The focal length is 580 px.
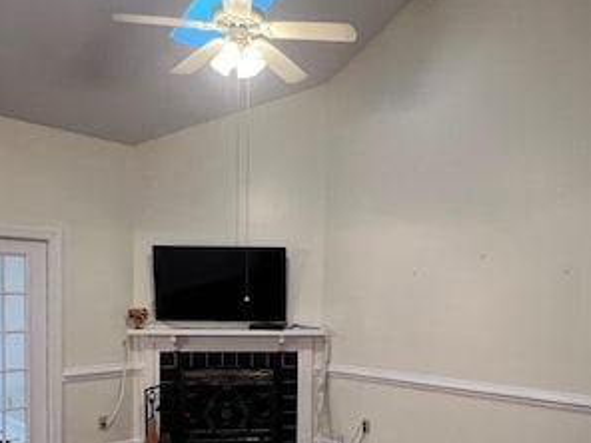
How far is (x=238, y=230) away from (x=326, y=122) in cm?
120

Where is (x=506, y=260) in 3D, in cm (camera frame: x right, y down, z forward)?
(144, 28, 394)

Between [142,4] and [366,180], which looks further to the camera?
[366,180]

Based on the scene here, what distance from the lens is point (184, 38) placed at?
13.7 feet

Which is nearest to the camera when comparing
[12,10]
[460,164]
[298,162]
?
[12,10]

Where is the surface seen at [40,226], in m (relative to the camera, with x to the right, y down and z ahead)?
(-1.97, 0.07, 4.67)

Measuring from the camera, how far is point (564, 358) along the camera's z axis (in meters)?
3.57

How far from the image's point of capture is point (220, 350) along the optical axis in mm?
4939

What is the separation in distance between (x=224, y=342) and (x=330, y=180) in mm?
1665

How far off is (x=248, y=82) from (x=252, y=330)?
200cm

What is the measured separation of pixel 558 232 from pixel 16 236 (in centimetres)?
387

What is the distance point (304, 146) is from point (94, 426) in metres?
2.98

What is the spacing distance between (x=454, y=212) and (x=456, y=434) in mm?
1624

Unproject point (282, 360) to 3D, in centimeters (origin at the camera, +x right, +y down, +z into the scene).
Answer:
(-11, 121, 494)

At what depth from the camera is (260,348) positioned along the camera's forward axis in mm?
4940

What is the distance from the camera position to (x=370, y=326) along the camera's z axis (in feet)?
15.5

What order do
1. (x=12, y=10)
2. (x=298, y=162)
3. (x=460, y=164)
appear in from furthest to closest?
(x=298, y=162), (x=460, y=164), (x=12, y=10)

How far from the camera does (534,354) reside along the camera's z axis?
146 inches

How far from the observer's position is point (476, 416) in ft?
13.0

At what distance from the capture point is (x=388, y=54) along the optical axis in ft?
16.0

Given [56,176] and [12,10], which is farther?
[56,176]

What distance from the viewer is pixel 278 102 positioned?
5.30 meters

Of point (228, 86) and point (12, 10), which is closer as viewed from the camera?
point (12, 10)
